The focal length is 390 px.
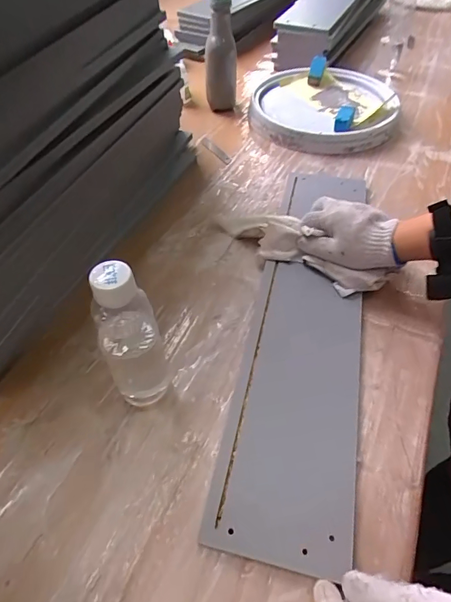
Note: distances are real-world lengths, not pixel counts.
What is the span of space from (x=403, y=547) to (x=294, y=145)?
0.66 metres

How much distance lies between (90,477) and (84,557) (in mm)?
66

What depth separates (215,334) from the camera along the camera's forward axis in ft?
1.57

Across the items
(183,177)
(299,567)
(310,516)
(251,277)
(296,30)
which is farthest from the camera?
(296,30)

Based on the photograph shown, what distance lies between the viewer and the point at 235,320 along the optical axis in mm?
491

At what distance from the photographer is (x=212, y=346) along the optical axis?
47.0 centimetres

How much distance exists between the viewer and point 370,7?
4.043 feet

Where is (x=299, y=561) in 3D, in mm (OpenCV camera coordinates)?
(62, 216, 320)

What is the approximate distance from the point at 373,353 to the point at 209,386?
0.645 feet

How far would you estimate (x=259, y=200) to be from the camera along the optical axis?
656 millimetres

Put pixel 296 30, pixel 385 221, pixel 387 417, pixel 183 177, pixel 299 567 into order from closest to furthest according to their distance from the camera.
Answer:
pixel 299 567, pixel 387 417, pixel 385 221, pixel 183 177, pixel 296 30

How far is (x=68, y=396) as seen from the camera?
1.424 ft

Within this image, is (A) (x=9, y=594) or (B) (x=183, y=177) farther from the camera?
(B) (x=183, y=177)

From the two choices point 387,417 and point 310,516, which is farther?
point 387,417

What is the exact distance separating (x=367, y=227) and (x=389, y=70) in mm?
763

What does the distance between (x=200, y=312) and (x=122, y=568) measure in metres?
0.28

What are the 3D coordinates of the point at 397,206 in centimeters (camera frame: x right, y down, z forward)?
(28.4, -15.6, 63.7)

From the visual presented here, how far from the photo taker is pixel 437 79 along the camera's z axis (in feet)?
3.23

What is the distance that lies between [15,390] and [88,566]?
205 millimetres

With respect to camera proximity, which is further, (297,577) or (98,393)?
(98,393)

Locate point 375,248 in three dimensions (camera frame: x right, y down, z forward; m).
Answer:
(0.182, -0.064, 0.469)

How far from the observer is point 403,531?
34.0 cm

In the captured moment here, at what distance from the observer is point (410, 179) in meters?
0.69
